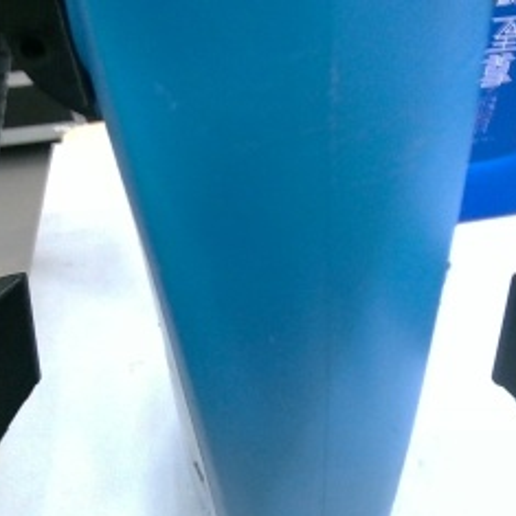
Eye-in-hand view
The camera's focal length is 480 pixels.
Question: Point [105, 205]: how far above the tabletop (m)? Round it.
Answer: 0.00 m

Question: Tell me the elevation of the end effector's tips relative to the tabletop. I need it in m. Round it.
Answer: 0.11 m

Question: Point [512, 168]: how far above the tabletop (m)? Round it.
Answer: 0.04 m

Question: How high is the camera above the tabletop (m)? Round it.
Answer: 0.18 m

